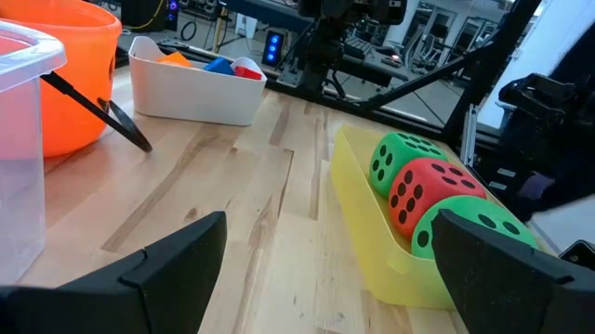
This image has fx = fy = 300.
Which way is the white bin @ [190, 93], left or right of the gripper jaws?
left
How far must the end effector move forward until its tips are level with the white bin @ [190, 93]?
35.2 cm
